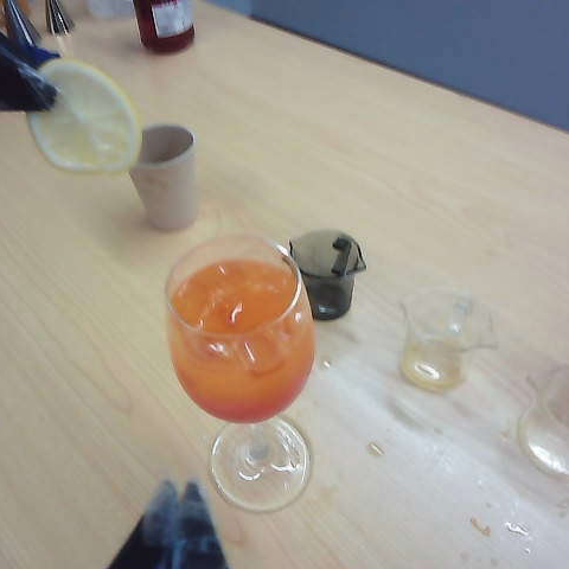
- Determine the lateral and vertical displacement of the end effector required to align it with the lemon slice in the gripper's frame.
- Move 55 mm left and 16 mm up.
- How far should I advance the hand so its fingertips are level with the lemon slice?
- The lemon slice is 165 mm ahead.
